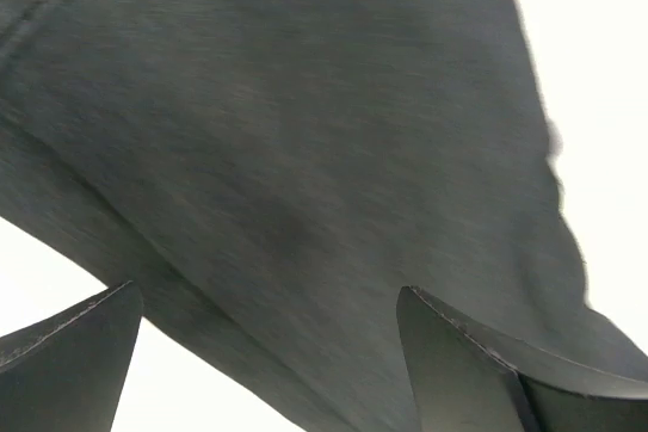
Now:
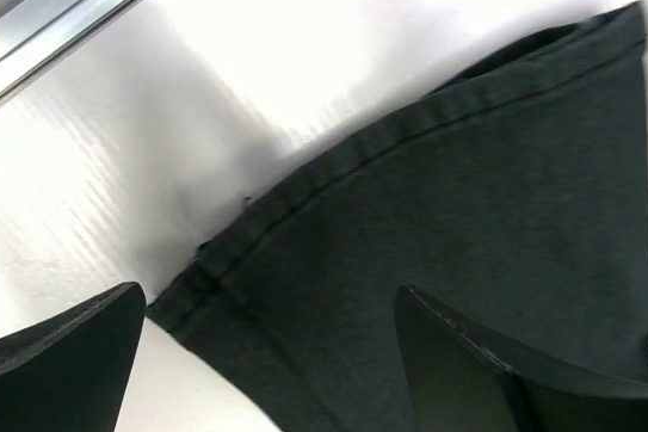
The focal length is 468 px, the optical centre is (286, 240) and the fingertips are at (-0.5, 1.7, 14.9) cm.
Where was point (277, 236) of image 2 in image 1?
[43, 25]
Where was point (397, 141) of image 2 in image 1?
out of view
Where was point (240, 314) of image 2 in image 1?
[23, 143]
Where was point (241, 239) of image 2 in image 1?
out of view
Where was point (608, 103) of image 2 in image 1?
out of view
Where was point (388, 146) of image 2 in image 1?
out of view
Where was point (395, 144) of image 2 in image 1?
out of view
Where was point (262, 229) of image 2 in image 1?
[18, 13]
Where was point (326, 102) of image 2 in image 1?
out of view
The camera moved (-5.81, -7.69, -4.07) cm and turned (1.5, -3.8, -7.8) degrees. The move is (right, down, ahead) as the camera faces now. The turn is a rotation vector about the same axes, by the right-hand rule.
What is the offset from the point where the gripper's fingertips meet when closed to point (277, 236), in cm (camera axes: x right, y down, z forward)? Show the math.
In image 1: (43, 25)
Lens distortion: small
Without the rotation = (43, 25) rotated by (-1.5, 3.8, 7.8) degrees = (113, 18)
Shift in y = 18 - 236 = -218 px
Pixels from centre = 18 - 240 = -222 px
Depth = (focal length · move down - pixels from centre · move ahead) / shift = (468 · (-7.69) - (-222) · (-4.07)) / (-218) = (-3598.92 - 903.54) / (-218) = -4502.46 / (-218) = 20.7 cm
Right of the camera = (x - centre x) · depth / focal length = (277 - 286) · 20.7 / 468 = -0.4 cm
Down from the camera = (y - centre y) · depth / focal length = (236 - 240) · 20.7 / 468 = -0.2 cm
From the fingertips = (right, down, depth) - fingertips = (-0.4, -0.2, 20.7) - (-0.5, 1.7, 14.9) = (0.1, -1.9, 5.8) cm
Between the fingers? no
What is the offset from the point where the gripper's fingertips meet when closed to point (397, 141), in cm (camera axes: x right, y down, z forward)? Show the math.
In image 1: out of view, so can't triangulate
Depth by eye ≈ 20.1 cm
Right of the camera = (x - centre x) · depth / focal length = (397 - 286) · 20.1 / 468 = 4.8 cm
Down from the camera = (y - centre y) · depth / focal length = (141 - 240) · 20.1 / 468 = -4.3 cm
From the fingertips = (right, down, depth) - fingertips = (4.8, -4.3, 20.1) - (-0.5, 1.7, 14.9) = (5.3, -6.0, 5.2) cm
Between the fingers? no
